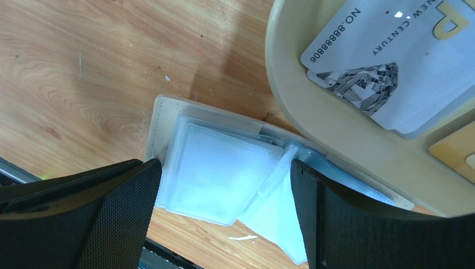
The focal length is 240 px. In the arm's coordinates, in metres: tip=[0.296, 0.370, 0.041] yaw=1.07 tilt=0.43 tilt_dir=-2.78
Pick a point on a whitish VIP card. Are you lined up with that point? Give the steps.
Whitish VIP card: pixel (388, 56)
Going straight down, the gripper lands at: (226, 163)
Gap right in the picture: about 0.068 m
Gap up in the picture: about 0.072 m
Picture right, in the arm's axes = (cos(yaw), sin(yaw)) = (cos(1.07), sin(1.07)) = (0.480, 0.877)
Picture up, in the arm's axes = (-sin(yaw), cos(yaw)) = (-0.877, 0.480)
Move = gap right * picture right + gap up * picture up = 0.068 * (0.480, 0.877) + 0.072 * (-0.877, 0.480) = (-0.031, 0.094) m
Goal = tip + move = (0.296, 0.370) + (-0.031, 0.094) = (0.265, 0.464) m
Distance to move = sqrt((-0.031)^2 + 0.094^2) = 0.099 m
Lined up (within 0.02 m)? 0.099 >= 0.02, so no
